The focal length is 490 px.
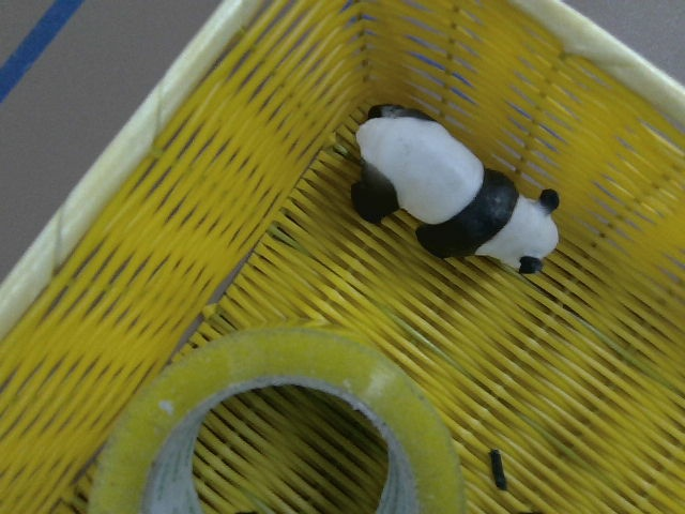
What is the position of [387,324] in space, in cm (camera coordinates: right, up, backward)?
(1.9, -2.9, -20.5)

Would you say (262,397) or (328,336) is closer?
(328,336)

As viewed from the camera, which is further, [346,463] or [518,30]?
[346,463]

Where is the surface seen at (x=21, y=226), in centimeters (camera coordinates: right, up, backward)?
(-13.5, 1.2, -20.8)

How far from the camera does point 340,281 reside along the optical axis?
20.4 centimetres

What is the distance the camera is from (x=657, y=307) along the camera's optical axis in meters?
0.204

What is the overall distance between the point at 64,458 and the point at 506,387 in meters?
0.174

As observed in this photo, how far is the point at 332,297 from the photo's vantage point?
0.667 feet

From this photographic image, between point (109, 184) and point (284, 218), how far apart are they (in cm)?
7.5

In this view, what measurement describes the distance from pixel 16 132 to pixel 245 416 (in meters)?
0.156

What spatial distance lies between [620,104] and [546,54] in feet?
0.092

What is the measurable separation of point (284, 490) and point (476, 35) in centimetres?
18.5

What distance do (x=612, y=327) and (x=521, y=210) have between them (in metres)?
0.078

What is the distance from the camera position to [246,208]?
0.623 feet

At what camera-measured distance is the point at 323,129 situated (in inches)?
7.92

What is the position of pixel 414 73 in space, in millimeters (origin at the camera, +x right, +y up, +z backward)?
(28, 71, -192)

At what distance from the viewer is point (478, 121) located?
0.635 feet

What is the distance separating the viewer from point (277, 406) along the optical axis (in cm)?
20.2

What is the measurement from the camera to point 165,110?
14.7cm

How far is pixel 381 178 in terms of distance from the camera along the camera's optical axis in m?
0.173
